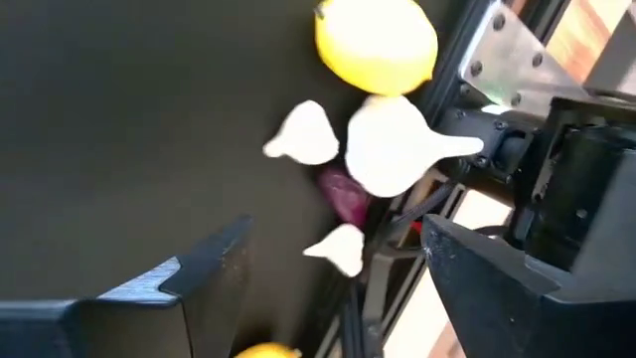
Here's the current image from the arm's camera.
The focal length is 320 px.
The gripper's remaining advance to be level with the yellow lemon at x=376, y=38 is 3 inches.
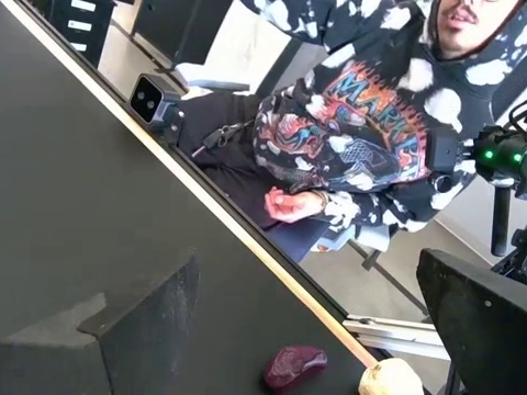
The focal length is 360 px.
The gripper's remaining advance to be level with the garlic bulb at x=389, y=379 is 4 inches.
